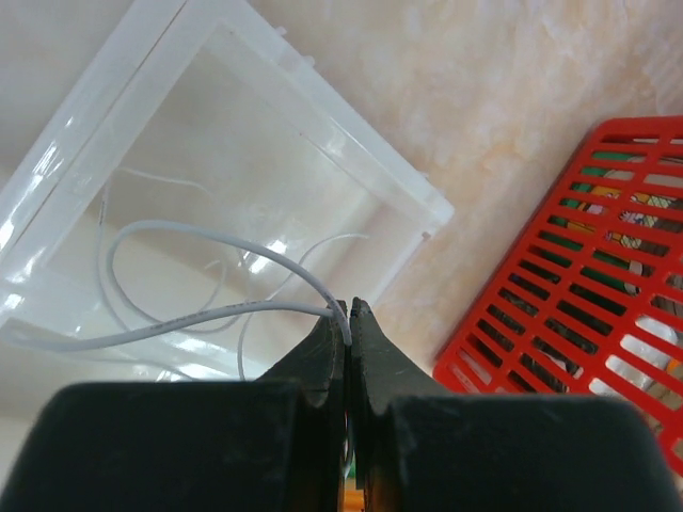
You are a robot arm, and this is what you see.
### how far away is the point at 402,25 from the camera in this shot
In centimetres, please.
The point at 402,25 sits about 24.1 cm away.

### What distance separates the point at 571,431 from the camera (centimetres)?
About 3.1 cm from the camera.

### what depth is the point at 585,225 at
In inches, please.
I'd say 11.8 in.

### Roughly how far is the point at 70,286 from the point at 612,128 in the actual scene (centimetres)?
roughly 36.1 cm

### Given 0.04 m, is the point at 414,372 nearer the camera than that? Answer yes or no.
no

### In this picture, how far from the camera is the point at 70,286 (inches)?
About 5.6 in from the camera.

